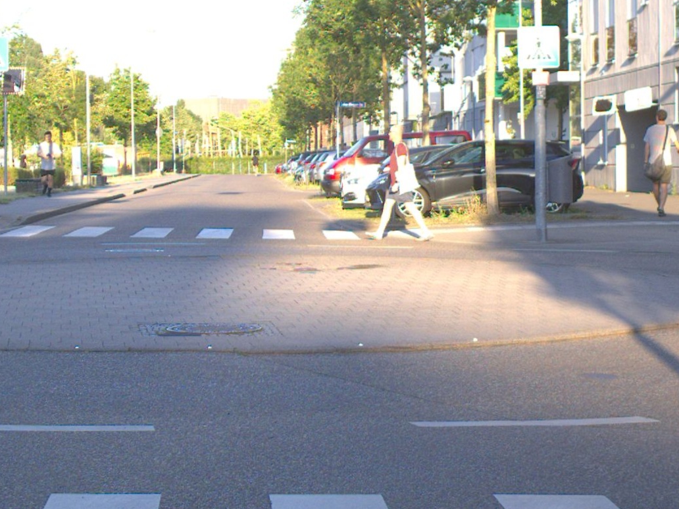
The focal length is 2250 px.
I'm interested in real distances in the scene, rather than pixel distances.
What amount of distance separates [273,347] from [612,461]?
5.79 meters

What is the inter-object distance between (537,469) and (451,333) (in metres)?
6.99

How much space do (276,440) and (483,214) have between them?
27280 millimetres

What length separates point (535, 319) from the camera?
19596 mm

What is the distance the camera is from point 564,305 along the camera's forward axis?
68.1ft

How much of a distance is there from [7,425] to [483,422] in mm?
2809

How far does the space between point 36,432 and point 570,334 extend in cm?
656

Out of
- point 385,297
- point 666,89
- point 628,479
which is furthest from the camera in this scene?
point 666,89

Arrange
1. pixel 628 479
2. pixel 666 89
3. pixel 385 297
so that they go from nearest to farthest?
pixel 628 479
pixel 385 297
pixel 666 89

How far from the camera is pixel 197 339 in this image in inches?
694

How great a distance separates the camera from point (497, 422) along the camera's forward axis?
13.3 m

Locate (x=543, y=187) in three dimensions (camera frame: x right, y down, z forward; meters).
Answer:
(3.92, -1.28, 43.51)

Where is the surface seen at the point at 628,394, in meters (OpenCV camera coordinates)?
(1.89, 0.91, 14.82)

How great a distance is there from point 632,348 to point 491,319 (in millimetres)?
2331

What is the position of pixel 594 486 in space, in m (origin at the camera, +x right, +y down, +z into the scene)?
(1.21, 1.10, 10.78)

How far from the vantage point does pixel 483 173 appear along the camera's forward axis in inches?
1709

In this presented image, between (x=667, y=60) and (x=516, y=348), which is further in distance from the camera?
(x=667, y=60)

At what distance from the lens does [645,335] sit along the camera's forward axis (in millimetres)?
18350

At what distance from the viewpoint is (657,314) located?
2001 centimetres

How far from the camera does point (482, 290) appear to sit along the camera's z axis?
22.6 meters

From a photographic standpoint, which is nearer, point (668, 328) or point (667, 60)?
point (668, 328)

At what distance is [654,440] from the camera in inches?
494
